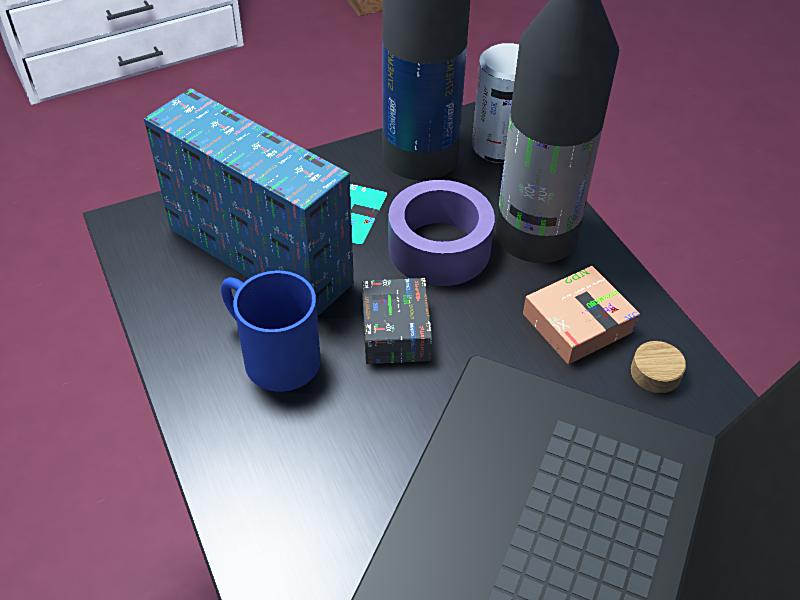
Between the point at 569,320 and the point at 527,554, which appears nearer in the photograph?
the point at 527,554

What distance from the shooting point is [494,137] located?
40.97 inches

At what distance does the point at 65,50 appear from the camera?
2309mm

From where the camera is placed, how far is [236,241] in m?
0.915

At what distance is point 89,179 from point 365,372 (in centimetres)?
153.4

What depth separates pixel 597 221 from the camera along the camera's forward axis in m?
1.010

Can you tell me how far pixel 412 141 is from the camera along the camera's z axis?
1.010 metres

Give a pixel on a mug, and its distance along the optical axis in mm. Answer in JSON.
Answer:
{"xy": [276, 309], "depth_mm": 873}

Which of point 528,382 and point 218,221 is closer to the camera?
point 528,382

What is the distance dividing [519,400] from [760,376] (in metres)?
1.166

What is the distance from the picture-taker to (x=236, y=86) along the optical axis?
2.438m

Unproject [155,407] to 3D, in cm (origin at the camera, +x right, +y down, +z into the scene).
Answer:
(-22.2, 9.7, 84.2)

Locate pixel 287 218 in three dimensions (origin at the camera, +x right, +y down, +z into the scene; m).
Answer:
(-0.100, -0.073, 0.828)

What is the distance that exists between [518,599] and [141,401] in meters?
1.211

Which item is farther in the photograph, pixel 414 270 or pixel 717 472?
pixel 414 270

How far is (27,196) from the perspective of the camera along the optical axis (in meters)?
2.148

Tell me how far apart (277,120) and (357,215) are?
140.9cm

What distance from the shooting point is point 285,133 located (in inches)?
91.03
